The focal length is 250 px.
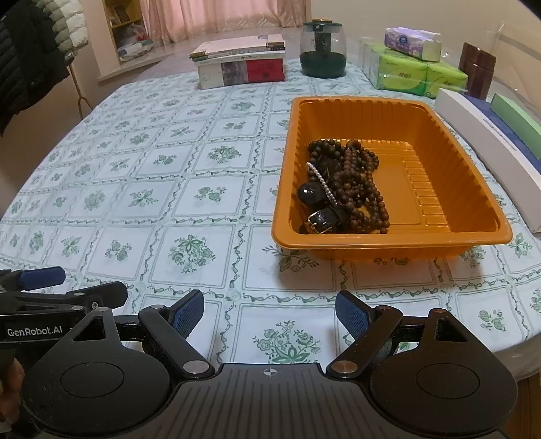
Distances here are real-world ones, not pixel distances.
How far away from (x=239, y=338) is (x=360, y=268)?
12.1cm

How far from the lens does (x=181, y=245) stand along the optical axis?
251 mm

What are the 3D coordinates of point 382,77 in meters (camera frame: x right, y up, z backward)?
(0.262, 0.363, -0.461)

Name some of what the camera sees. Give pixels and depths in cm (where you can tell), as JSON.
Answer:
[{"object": "small pearl chain", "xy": [323, 182]}, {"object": "dark round bead", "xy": [309, 194], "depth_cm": 20.5}, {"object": "brown box", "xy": [478, 71]}, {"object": "orange tray", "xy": [480, 203], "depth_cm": 17.4}, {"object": "dark glass jar", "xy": [323, 51]}]

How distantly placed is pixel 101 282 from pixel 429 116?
0.457 metres

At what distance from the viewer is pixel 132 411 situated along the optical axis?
0.118 ft

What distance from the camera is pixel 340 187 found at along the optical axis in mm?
226

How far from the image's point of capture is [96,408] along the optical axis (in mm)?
33

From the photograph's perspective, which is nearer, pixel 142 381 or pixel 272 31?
pixel 142 381

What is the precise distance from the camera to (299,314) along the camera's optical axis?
19.8 centimetres

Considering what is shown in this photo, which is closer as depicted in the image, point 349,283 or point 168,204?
point 349,283

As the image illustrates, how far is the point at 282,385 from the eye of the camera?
5.0cm

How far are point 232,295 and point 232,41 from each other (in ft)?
2.172

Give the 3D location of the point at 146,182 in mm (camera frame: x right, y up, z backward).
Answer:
(-178, 73, -326)

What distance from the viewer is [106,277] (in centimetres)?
23.3

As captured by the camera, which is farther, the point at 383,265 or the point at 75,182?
the point at 75,182

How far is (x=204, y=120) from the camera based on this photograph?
16.83 inches

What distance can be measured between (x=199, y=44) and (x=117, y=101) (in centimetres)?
101.3
